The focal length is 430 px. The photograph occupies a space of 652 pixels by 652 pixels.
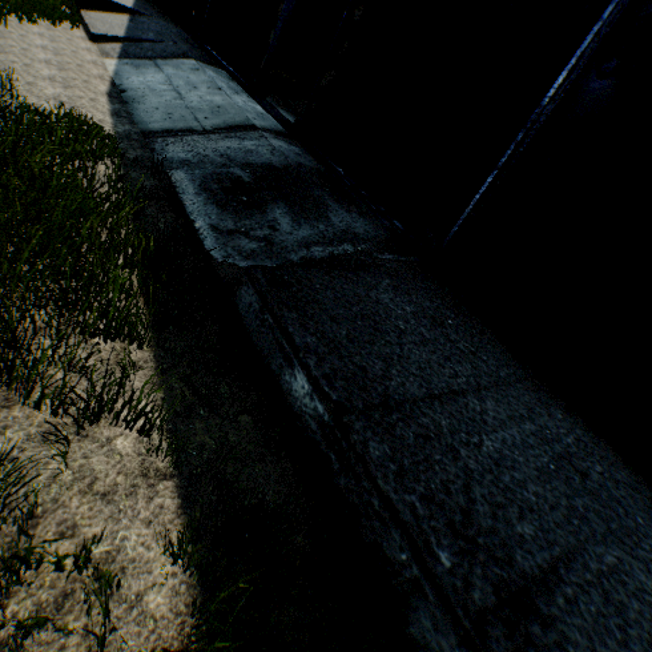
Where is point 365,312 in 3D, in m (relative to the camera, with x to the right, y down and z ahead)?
(0.40, -0.18, 4.53)

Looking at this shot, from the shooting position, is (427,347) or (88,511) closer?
(88,511)

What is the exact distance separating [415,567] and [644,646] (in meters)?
1.53

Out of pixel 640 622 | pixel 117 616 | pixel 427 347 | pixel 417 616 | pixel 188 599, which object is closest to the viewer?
pixel 117 616

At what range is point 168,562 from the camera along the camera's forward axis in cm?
265

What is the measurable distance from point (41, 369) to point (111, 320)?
70cm

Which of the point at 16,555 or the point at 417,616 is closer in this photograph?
the point at 16,555

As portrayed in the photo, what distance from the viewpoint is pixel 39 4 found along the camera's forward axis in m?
9.68

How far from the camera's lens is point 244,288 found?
4.28 meters

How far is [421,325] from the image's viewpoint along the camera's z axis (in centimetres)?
487

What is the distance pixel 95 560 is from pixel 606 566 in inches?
135

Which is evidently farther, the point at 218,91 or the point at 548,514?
the point at 218,91

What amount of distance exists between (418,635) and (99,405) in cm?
249

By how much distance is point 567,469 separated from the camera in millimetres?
4066

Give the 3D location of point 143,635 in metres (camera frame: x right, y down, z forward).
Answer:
(-0.98, 1.62, 2.36)

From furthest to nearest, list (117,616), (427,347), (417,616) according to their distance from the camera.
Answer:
(427,347) > (417,616) > (117,616)

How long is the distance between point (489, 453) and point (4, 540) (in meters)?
3.39

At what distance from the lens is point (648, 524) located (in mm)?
3996

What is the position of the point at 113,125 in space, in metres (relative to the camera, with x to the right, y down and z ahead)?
(-3.70, -3.51, 6.86)

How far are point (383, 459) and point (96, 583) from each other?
1.88 meters

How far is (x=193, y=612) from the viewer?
2.47 meters

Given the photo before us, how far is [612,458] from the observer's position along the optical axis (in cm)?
456

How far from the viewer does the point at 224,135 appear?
7609mm
